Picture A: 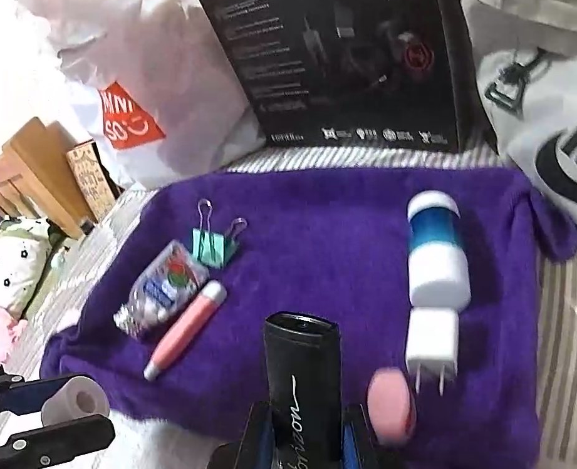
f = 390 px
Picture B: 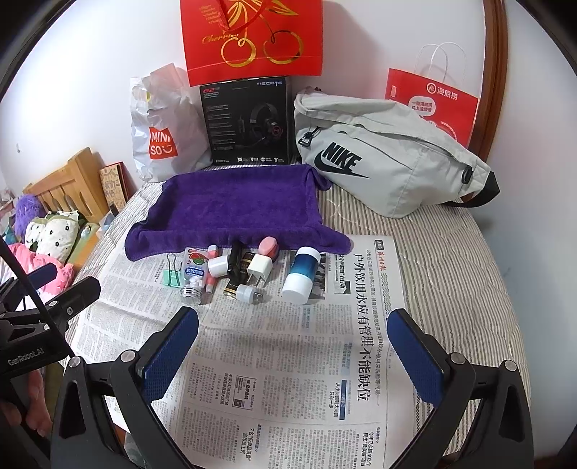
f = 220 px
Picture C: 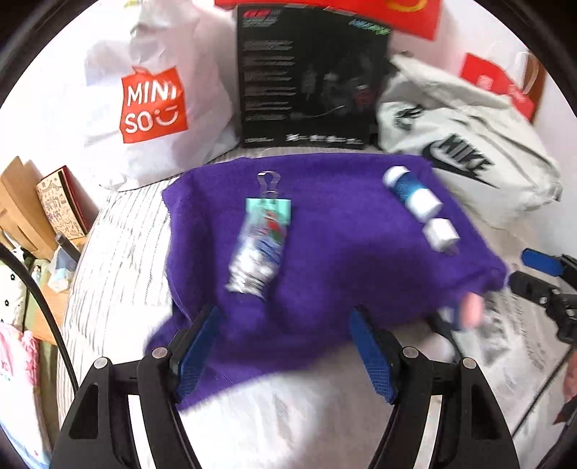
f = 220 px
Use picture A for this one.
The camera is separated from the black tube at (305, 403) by 10.1 cm.
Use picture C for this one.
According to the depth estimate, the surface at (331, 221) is 23.2 cm from the camera.
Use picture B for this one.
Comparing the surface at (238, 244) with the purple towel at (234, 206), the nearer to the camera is the surface at (238, 244).
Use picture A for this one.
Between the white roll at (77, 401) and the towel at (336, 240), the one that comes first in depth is the white roll.
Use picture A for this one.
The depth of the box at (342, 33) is 29.2 cm.
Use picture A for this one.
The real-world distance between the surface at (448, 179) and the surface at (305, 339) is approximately 19.9 cm.
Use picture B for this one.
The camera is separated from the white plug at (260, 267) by 30.4 cm.
